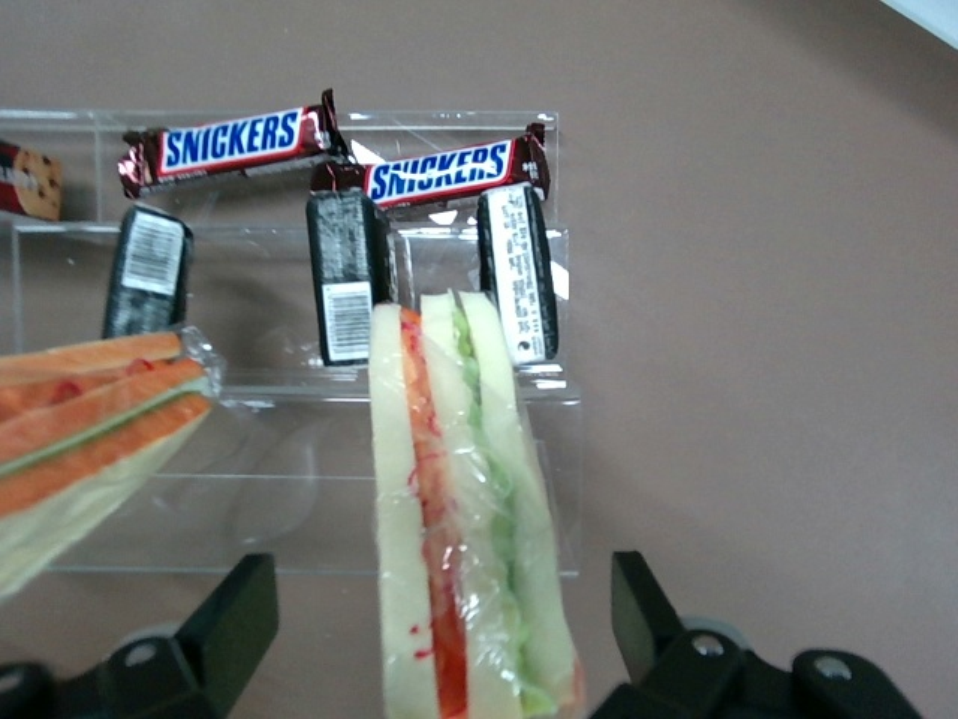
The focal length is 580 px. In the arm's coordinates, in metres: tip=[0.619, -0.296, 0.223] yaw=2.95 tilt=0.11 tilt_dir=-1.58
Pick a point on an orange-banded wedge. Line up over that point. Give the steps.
Orange-banded wedge: at (92, 436)
Going straight down, the gripper lands at: (449, 558)
Gap right in the image: about -0.121 m
Gap up in the image: about 0.030 m
Image right, in the arm's axes = (cos(yaw), sin(yaw)) = (cos(2.95), sin(2.95)) = (-0.982, 0.190)
Image up, in the arm's axes = (-sin(yaw), cos(yaw)) = (-0.190, -0.982)
Move = gap right * image right + gap up * image up = -0.121 * (-0.982, 0.190) + 0.030 * (-0.190, -0.982) = (0.113, -0.052) m
Target = tip + move = (0.619, -0.296) + (0.113, -0.052) = (0.732, -0.348) m
Length of the move = sqrt(0.113^2 + (-0.052)^2) = 0.124 m
Lined up already (within 0.02 m)? 0.124 >= 0.02, so no
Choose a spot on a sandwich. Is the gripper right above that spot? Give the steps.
Sandwich: at (463, 523)
Going straight down, the gripper lands at: (449, 558)
Gap right in the image: about 0.004 m
Gap up in the image: about 0.007 m
Image right, in the arm's axes = (cos(yaw), sin(yaw)) = (cos(2.95), sin(2.95)) = (-0.982, 0.190)
Image up, in the arm's axes = (-sin(yaw), cos(yaw)) = (-0.190, -0.982)
Move = gap right * image right + gap up * image up = 0.004 * (-0.982, 0.190) + 0.007 * (-0.190, -0.982) = (-0.005, -0.006) m
Target = tip + move = (0.619, -0.296) + (-0.005, -0.006) = (0.614, -0.302) m
Length of the move = sqrt((-0.005)^2 + (-0.006)^2) = 0.008 m
Lined up (within 0.02 m)? 0.008 < 0.02, so yes
